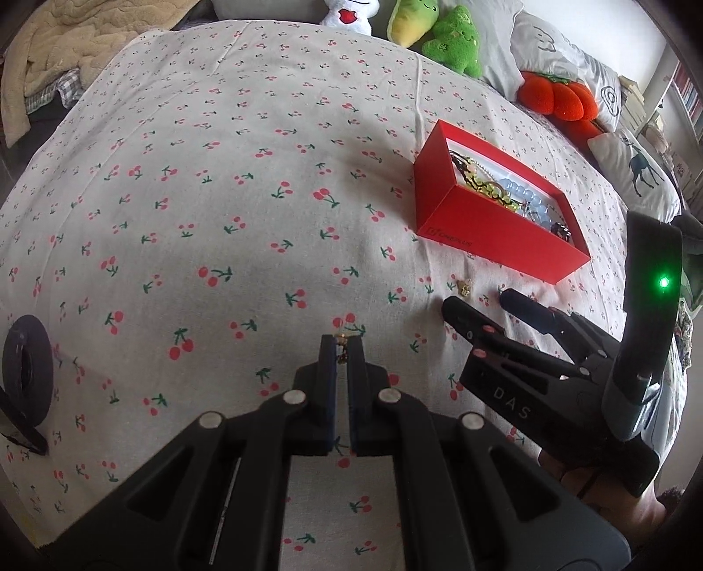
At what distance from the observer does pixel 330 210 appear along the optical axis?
17.5 cm

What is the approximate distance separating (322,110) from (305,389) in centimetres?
25.9

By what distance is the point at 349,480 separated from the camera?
0.336ft

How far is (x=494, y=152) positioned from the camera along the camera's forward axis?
0.206 meters

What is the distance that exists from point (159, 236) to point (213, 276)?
1.96 inches

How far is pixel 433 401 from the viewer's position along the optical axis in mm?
135

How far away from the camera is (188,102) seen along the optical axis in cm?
21.5

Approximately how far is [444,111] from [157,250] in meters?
0.385

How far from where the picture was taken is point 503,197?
0.522 ft

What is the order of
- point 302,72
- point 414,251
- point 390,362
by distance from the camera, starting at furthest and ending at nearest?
point 302,72 → point 414,251 → point 390,362

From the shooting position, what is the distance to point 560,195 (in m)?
0.218

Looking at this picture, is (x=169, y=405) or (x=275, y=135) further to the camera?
(x=275, y=135)

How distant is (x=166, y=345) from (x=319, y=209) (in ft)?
0.408

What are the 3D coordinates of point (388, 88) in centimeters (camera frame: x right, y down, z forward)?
(6.7, -26.1, 30.5)

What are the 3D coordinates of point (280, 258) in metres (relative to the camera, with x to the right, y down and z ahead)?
(-0.034, -0.010, 0.152)

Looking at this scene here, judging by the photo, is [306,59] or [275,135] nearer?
[275,135]

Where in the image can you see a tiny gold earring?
[341,337]

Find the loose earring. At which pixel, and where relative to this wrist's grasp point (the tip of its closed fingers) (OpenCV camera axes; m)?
(462,287), offset (0.089, -0.027, 0.053)

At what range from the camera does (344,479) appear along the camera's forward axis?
0.102 meters
